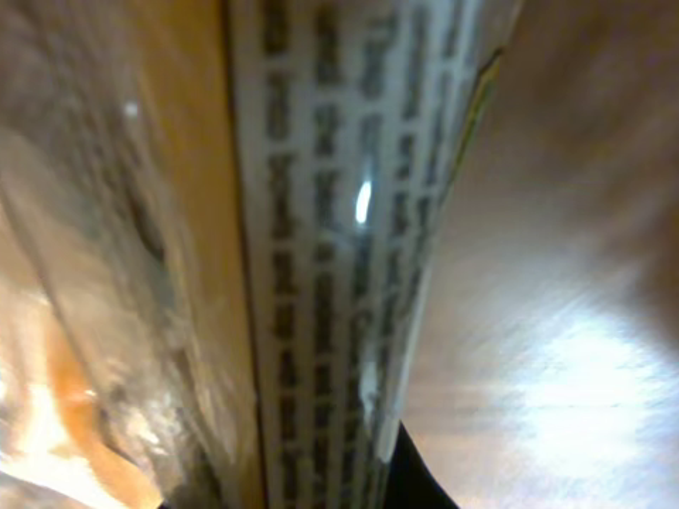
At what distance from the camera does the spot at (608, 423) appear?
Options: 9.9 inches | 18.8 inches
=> 9.9 inches
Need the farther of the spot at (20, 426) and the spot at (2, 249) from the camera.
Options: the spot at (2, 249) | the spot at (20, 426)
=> the spot at (20, 426)
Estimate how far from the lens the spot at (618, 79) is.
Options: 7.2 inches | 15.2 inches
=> 7.2 inches
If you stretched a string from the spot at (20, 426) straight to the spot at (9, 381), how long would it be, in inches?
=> 1.3 inches
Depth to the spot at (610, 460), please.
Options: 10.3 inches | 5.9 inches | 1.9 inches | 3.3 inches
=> 10.3 inches
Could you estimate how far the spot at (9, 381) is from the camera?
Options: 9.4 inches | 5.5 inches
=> 9.4 inches
